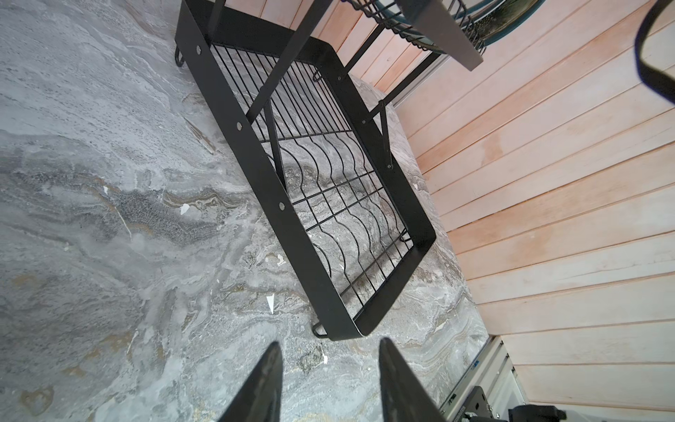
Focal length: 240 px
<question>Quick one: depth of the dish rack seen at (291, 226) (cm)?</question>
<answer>25.1 centimeters</answer>
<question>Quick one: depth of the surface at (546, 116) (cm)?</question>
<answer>55.1 centimeters</answer>
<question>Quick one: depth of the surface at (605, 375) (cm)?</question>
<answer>49.9 centimeters</answer>
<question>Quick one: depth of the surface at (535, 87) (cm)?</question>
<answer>56.1 centimeters</answer>
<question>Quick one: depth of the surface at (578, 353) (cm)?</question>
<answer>52.5 centimeters</answer>
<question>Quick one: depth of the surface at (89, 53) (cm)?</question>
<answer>24.5 centimeters</answer>
